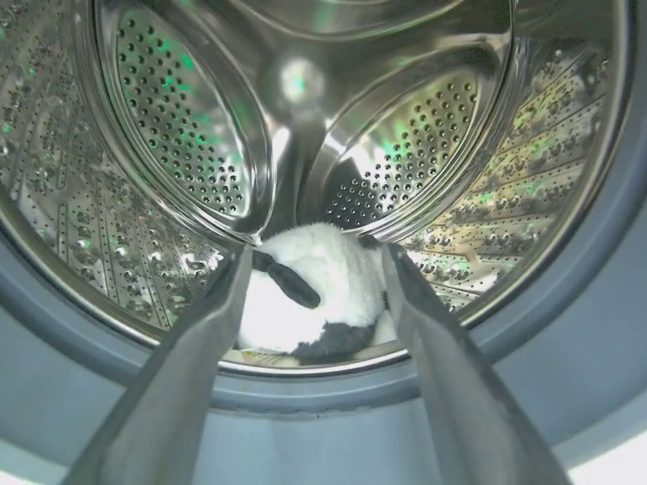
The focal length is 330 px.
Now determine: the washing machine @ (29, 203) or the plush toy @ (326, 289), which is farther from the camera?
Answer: plush toy
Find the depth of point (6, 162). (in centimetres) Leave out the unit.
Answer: 16.5
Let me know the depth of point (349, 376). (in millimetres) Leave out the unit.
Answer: 214
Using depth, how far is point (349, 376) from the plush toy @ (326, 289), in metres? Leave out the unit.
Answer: 0.065
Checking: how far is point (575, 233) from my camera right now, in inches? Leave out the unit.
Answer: 6.1
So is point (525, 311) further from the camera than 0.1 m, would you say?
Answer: yep
